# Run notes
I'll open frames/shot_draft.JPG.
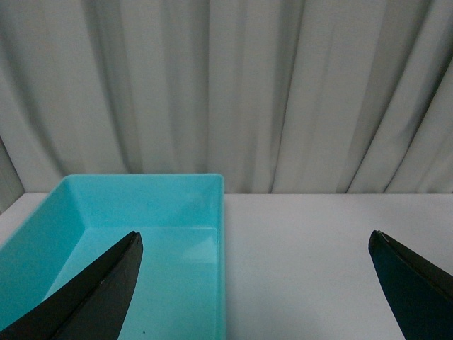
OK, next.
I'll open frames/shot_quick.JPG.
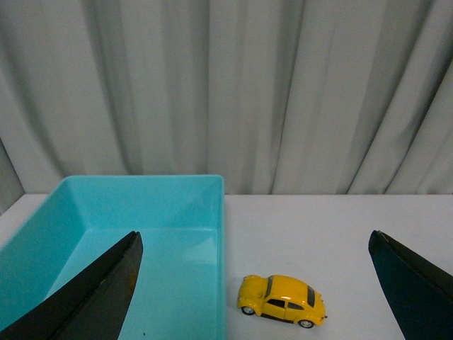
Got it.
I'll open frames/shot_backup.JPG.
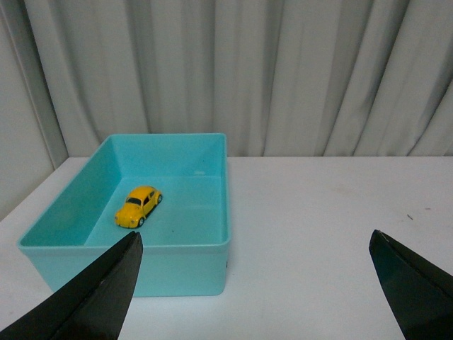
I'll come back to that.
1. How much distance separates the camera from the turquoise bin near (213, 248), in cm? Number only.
29.8
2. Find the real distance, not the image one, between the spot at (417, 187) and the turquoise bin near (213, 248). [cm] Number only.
54.7
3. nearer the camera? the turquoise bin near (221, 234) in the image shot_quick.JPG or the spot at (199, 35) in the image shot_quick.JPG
turquoise bin near (221, 234) in the image shot_quick.JPG
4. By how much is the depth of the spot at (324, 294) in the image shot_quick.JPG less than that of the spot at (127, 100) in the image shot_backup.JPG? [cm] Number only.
21.3
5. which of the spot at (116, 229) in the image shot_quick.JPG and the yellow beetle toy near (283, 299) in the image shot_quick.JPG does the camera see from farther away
spot at (116, 229) in the image shot_quick.JPG
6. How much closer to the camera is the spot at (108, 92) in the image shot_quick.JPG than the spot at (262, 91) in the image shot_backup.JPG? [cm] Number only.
15.3
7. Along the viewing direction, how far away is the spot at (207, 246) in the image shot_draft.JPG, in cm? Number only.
44.0
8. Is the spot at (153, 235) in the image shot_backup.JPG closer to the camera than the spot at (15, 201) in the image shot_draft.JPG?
yes
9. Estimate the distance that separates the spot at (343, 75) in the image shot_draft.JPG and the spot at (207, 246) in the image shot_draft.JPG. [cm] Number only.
33.7
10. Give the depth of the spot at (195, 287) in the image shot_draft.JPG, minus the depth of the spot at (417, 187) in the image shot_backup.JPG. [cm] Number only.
-24.5
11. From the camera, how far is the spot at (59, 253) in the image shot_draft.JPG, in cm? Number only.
39.5
